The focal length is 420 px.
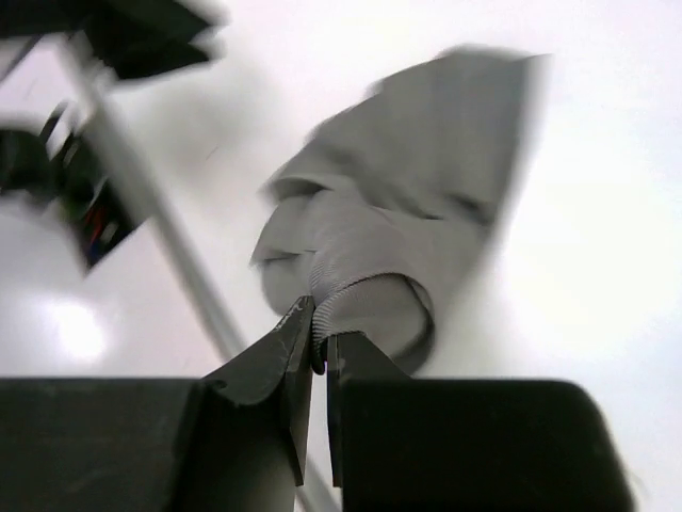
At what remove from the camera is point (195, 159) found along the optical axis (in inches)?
21.58

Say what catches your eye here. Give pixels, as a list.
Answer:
- ribbed waistband (362, 292)

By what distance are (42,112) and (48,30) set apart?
16.03 inches

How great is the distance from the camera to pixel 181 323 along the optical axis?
0.523 m

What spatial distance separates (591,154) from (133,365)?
0.582 meters

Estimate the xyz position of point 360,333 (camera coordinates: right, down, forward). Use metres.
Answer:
(0.005, 0.018, 0.108)

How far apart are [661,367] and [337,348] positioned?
1.286ft

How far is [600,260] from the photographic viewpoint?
386mm

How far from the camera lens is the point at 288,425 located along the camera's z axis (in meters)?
0.073

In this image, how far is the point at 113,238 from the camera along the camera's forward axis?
0.571 metres

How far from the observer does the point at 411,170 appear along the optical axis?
1.518 ft

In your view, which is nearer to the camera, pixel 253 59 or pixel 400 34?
pixel 400 34

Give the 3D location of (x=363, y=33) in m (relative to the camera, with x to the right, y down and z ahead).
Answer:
(0.027, -0.273, 0.495)

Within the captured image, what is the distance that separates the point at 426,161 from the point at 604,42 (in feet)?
0.670

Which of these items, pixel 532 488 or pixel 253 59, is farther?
pixel 253 59

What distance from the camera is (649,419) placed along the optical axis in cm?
35.8

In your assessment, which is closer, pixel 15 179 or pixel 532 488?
pixel 532 488

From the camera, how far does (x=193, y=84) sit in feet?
1.859
